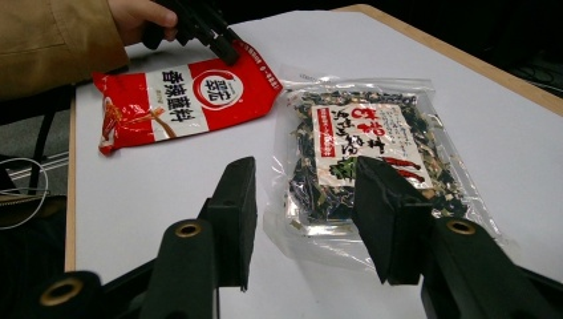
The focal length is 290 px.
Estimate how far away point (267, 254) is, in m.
0.222
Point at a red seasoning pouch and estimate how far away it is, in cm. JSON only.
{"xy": [198, 97], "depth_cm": 35.9}
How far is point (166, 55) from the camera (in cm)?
44.8
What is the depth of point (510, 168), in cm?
27.5
